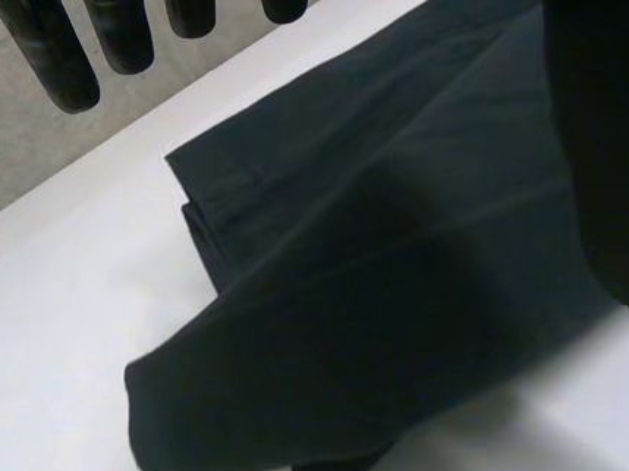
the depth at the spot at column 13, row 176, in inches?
25.1 in.
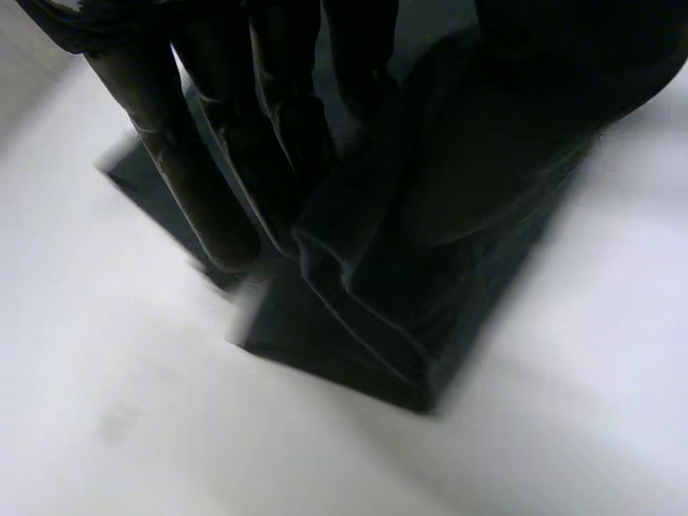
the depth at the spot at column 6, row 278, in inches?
18.3 in.
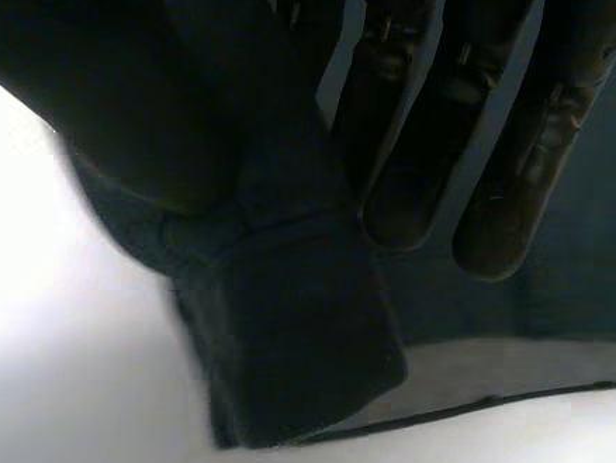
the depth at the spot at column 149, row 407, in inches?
8.4 in.
